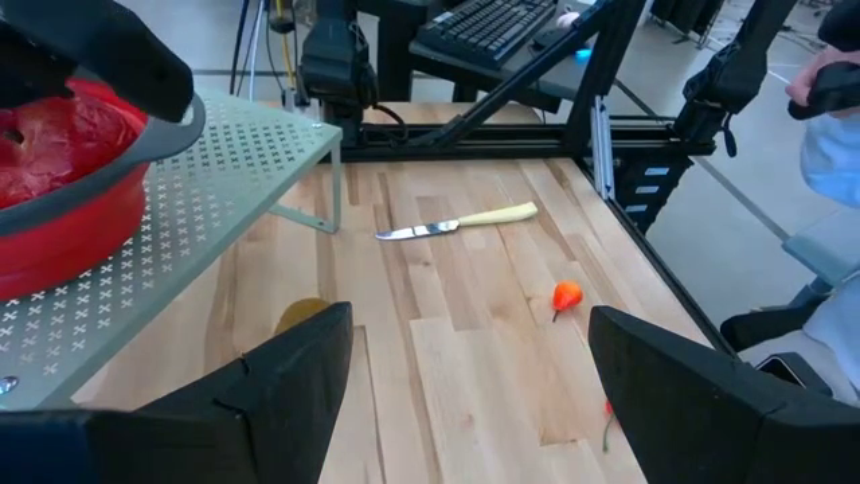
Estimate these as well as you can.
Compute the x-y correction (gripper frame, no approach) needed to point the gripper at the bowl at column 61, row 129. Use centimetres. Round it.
left 20; up 4

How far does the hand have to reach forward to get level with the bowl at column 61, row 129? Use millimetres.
123

